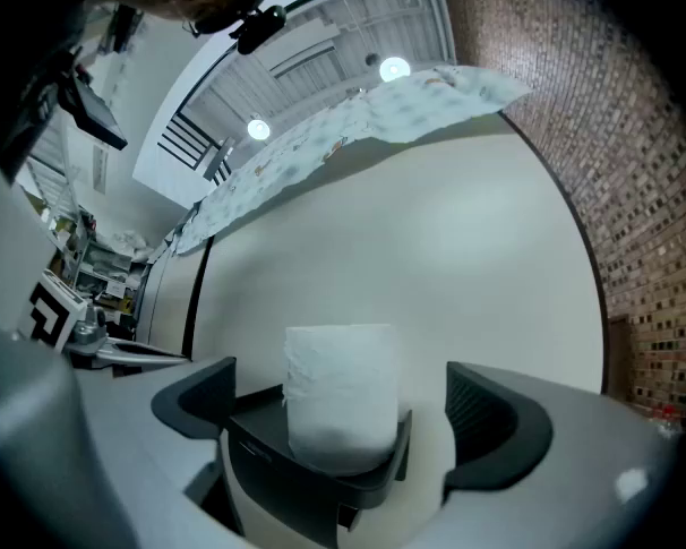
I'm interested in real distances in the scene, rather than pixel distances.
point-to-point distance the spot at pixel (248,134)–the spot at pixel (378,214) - 4.51 meters
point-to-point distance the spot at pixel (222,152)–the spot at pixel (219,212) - 3.30 meters
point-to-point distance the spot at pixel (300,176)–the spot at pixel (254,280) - 0.24 meters
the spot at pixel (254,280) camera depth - 0.33 meters
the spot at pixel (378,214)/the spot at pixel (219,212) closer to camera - the spot at pixel (378,214)
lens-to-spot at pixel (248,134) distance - 2.83 meters
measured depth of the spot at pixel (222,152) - 2.39 meters
